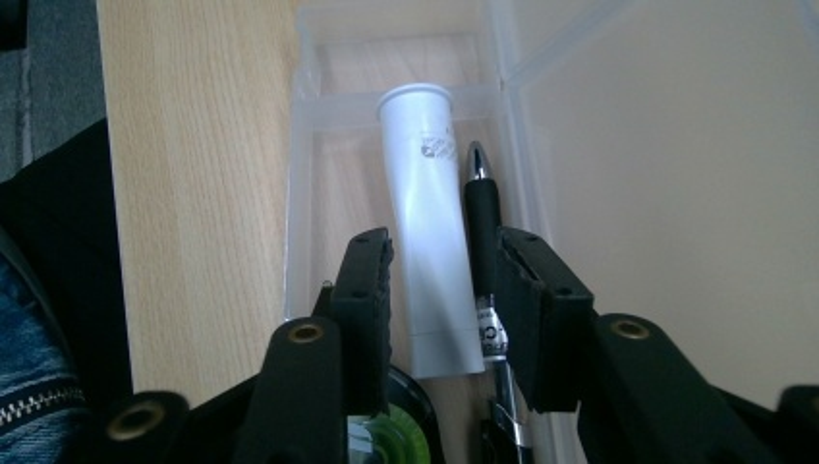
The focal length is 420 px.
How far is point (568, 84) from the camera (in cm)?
16.2
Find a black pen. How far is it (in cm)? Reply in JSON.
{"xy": [516, 432], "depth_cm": 11.7}
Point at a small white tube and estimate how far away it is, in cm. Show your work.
Position in the image: (422, 163)
Edges: (412, 86), (448, 374)
Size in the image = sqrt((448 - 412)^2 + (374 - 86)^2) = 290 px
True size ≈ 8.8 cm
Depth = focal length * true size / size in the image = 420 * 8.8 / 290 = 12.7 cm
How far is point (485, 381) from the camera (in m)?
0.130
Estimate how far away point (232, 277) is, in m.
0.144
